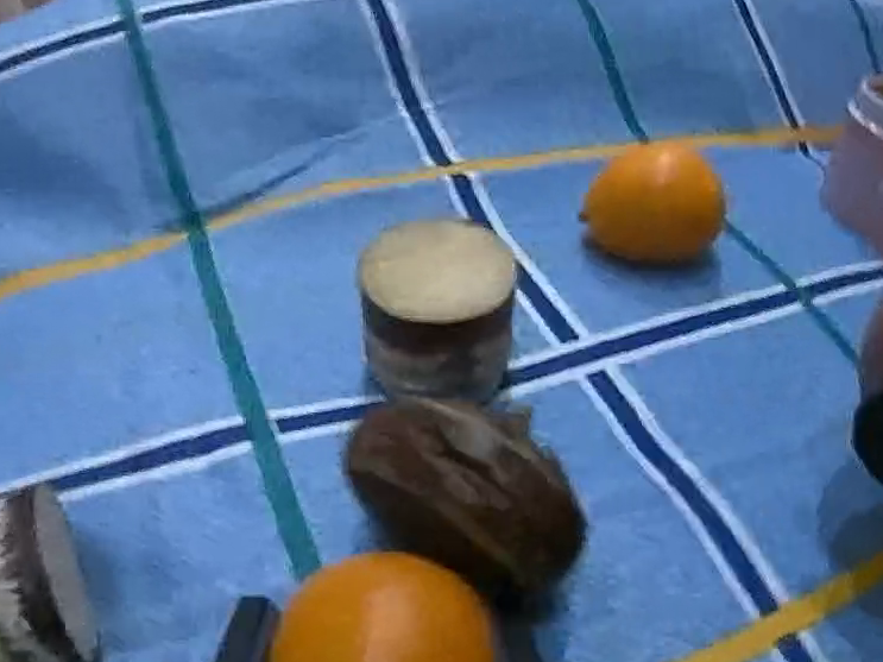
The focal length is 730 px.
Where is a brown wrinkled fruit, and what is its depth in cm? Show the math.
Pixel: (460, 487)
Opposite edges: (358, 427), (582, 544)
Apparent size = sqrt((582 - 358)^2 + (544 - 427)^2) = 253 px
Physical size ≈ 4.1 cm
Distance from the camera = focal length * physical size / apparent size = 730 * 4.1 / 253 = 11.8 cm
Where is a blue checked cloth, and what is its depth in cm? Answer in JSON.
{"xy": [341, 86], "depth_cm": 21.1}
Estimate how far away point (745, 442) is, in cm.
15.2
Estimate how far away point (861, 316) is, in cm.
17.9
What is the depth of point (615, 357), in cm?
17.1
